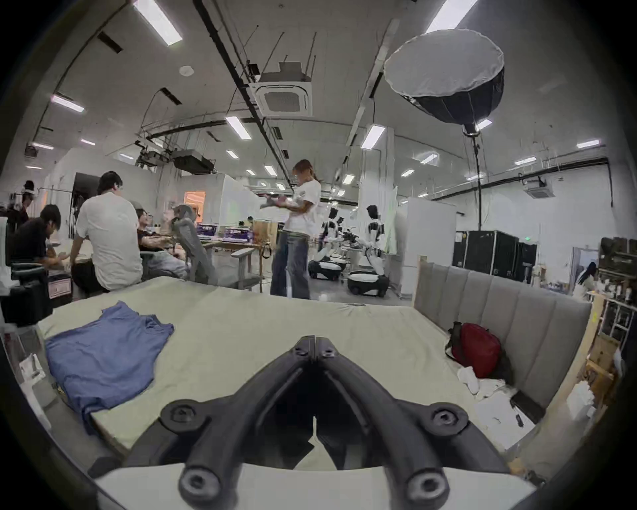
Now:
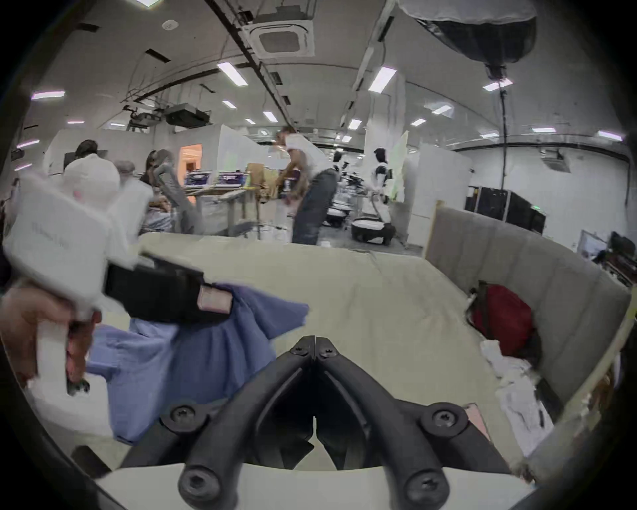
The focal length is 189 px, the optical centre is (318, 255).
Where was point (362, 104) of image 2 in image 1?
[355, 159]
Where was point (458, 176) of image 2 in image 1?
[445, 225]
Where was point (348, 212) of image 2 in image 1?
[344, 266]
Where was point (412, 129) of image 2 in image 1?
[402, 181]
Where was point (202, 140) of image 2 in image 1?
[206, 187]
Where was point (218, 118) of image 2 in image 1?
[222, 167]
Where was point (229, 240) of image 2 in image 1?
[240, 293]
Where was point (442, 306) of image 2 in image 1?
[425, 345]
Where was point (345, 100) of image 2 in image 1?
[340, 155]
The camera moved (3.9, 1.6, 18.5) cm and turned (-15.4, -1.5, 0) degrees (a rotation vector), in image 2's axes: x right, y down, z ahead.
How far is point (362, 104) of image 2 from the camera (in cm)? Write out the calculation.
Same point in image 1: (355, 159)
Lens distortion: too large to triangulate
Depth by eye ~ 511.7 cm
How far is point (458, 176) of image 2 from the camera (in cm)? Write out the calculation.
Same point in image 1: (445, 225)
Lens distortion: too large to triangulate
Depth by eye ~ 237.0 cm
